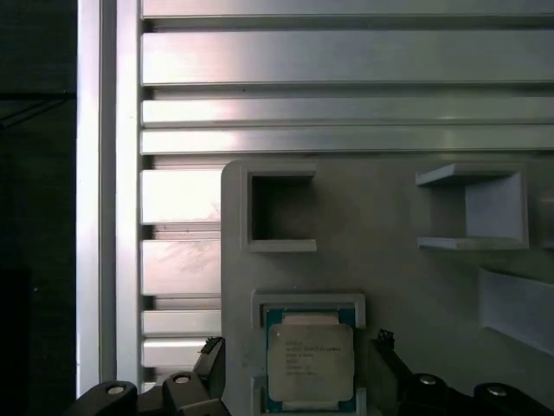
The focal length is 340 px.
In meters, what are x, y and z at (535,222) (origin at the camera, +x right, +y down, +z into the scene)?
(0.144, 0.005, 0.189)

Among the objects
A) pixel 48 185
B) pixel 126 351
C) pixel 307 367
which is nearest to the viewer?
pixel 307 367

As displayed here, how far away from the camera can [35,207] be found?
1040mm

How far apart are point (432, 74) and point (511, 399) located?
0.17m

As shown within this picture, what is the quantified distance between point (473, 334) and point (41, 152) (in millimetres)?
1221

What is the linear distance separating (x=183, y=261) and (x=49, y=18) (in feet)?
4.12

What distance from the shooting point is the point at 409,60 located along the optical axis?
19.7 cm

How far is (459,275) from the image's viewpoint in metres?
0.19

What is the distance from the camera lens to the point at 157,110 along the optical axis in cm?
19.7

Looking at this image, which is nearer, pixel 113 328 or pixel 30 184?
pixel 113 328

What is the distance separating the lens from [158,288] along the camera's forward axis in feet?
0.64

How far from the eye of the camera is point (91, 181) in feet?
0.64

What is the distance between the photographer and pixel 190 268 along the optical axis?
19.4cm

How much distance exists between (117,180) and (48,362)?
3.672 ft

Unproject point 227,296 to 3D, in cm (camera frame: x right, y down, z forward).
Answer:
(-2.6, 4.6, 18.6)

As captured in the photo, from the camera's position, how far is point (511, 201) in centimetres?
15.3

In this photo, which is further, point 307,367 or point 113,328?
point 113,328

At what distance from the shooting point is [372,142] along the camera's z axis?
196mm

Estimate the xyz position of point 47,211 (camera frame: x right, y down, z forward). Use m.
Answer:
(-0.700, -0.005, 1.039)

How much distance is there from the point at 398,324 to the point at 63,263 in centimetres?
110.7

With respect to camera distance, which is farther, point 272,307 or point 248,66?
point 248,66

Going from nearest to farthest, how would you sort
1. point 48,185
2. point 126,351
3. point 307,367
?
point 307,367 < point 126,351 < point 48,185
